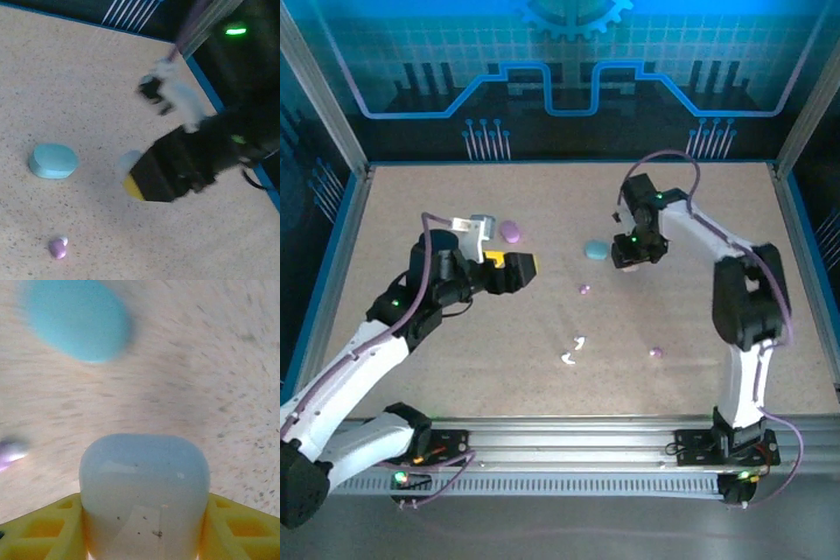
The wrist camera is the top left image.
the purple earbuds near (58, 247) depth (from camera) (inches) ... 13.8
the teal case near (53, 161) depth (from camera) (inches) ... 15.4
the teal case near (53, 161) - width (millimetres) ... 45
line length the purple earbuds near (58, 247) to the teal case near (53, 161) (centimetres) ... 10.6
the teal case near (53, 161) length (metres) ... 0.063
